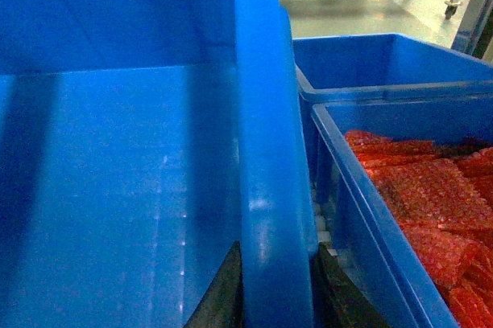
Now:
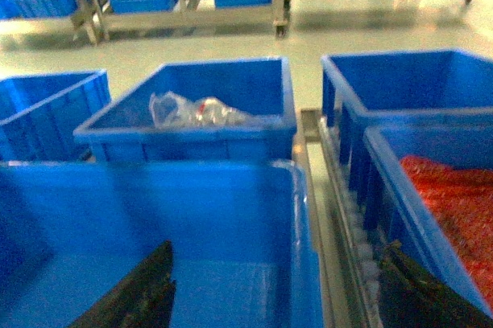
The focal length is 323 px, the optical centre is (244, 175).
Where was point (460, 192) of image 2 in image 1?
[398, 161]
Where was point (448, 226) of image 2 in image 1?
[388, 191]
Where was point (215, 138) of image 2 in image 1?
hidden
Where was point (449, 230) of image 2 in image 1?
[389, 194]
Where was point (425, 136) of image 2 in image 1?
[367, 111]
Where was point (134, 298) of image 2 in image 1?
on the gripper
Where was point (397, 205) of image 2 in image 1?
[340, 172]
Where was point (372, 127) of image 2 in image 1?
[318, 104]
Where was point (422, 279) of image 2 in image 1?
on the gripper
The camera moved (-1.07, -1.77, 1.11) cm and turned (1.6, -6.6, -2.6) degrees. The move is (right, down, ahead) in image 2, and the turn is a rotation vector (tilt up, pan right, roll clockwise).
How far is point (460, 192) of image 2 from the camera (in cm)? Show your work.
In image 1: (398, 161)
Lens distortion: small
Without the rotation = (398, 161) rotated by (-1.6, 6.6, 2.6) degrees = (447, 178)
Disparity in y = 178 - 192 = -14 px
Pixels from centre = 178 - 175 = 3 px
Depth = (focal length * move down - pixels from centre * move ahead) / disparity = (323 * (-1.77) - 3 * 1.11) / (-14) = (-571.71 - 3.33) / (-14) = -575.04 / (-14) = 41.1 cm
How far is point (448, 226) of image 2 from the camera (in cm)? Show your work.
In image 1: (388, 191)
Lens distortion: small
Without the rotation = (388, 191) rotated by (-1.6, 6.6, 2.6) degrees = (434, 209)
Disparity in y = 209 - 226 = -17 px
Pixels from centre = 209 - 175 = 34 px
Depth = (focal length * move down - pixels from centre * move ahead) / disparity = (323 * (-1.77) - 34 * 1.11) / (-17) = (-571.71 - 37.74) / (-17) = -609.45 / (-17) = 35.9 cm
